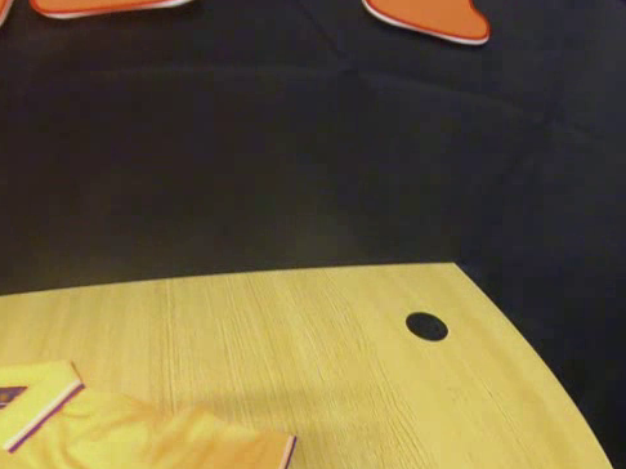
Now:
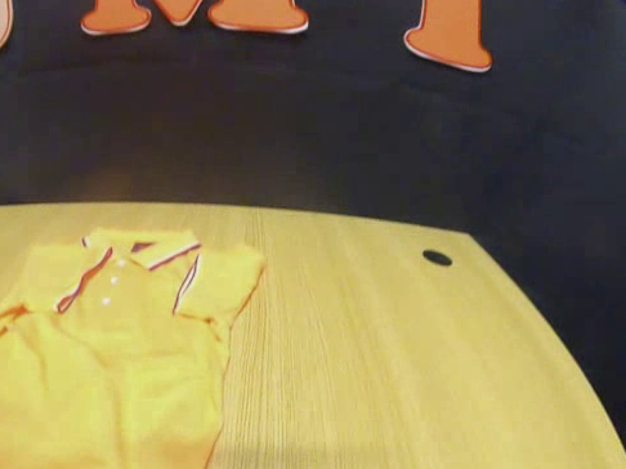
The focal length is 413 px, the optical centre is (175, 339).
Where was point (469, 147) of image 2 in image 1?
[463, 154]
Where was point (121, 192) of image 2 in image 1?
out of view
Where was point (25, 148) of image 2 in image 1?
out of view
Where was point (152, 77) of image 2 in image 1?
out of view
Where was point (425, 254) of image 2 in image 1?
[414, 328]
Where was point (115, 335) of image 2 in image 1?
out of view
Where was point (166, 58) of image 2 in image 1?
out of view
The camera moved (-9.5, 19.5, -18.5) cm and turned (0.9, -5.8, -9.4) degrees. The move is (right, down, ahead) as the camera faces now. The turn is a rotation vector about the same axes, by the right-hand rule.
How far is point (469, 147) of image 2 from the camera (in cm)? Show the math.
Same point in image 1: (463, 154)
Lens distortion: too large to triangulate
Depth ≈ 50.7 cm
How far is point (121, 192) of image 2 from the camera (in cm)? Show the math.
Same point in image 1: out of view, so can't triangulate
Depth ≈ 73.3 cm
